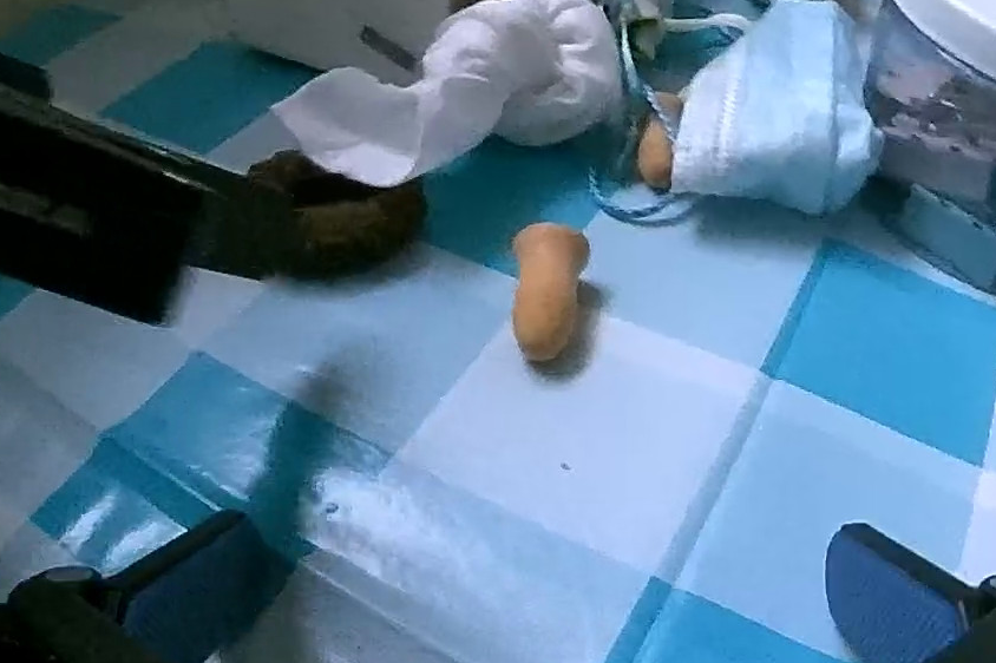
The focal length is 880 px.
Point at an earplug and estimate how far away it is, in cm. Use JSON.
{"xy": [551, 294], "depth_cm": 19.0}
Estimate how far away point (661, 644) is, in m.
0.14
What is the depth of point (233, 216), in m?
0.14
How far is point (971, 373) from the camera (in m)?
0.19
